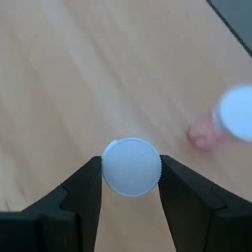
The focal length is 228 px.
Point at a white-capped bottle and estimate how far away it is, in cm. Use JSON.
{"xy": [132, 166], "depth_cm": 10.0}
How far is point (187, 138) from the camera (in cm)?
16.5
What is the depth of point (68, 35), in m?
0.186
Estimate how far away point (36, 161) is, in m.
0.167
